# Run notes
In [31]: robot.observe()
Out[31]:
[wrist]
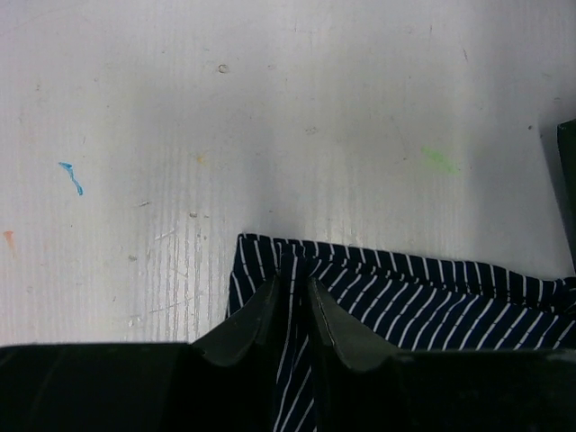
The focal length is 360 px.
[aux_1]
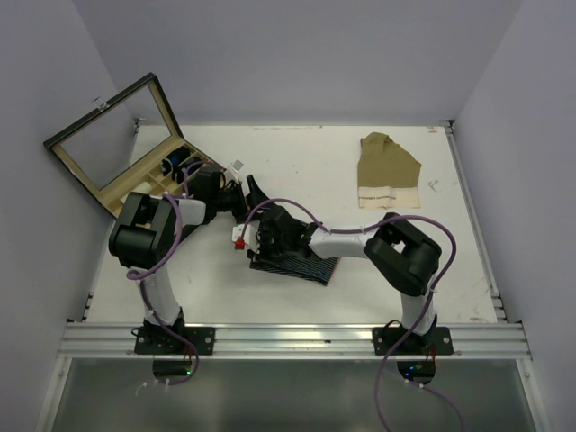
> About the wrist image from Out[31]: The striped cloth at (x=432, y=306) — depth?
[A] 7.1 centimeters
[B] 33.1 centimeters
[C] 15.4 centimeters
[C] 15.4 centimeters
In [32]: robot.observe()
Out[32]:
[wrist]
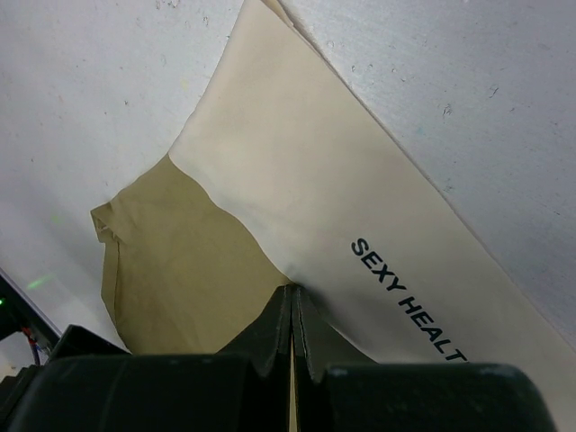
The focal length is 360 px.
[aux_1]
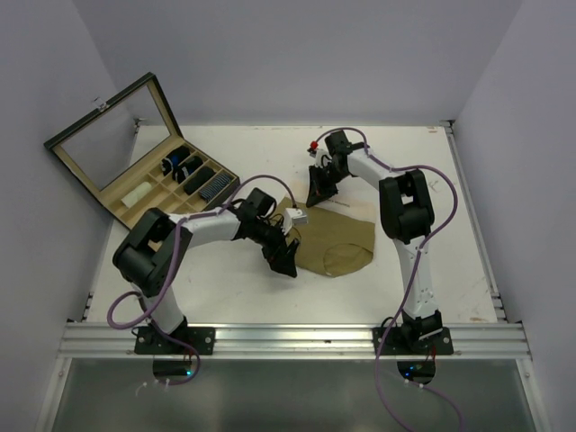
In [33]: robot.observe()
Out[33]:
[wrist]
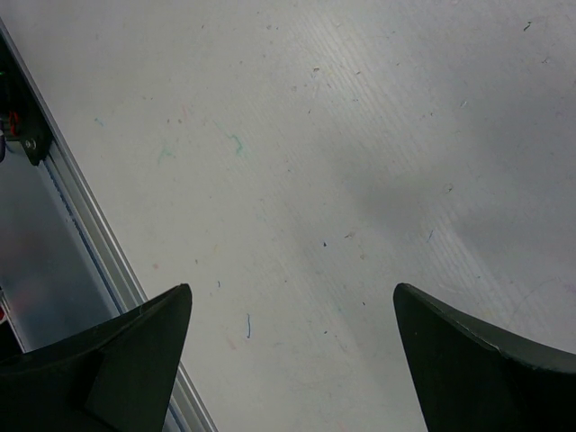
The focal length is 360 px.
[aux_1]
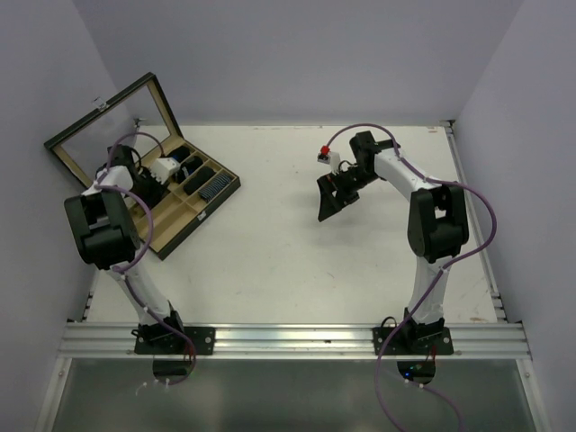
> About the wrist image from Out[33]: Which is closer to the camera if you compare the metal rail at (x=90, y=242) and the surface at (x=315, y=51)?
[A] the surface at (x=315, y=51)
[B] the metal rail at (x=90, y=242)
[A] the surface at (x=315, y=51)
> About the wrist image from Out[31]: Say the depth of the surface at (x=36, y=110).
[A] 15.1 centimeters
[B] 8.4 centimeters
[A] 15.1 centimeters
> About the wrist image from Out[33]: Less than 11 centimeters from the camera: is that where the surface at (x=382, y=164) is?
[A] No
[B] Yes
[A] No
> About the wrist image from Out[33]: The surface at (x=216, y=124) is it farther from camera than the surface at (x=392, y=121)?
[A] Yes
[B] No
[A] Yes
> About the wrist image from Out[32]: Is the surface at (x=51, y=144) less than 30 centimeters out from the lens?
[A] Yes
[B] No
[A] Yes
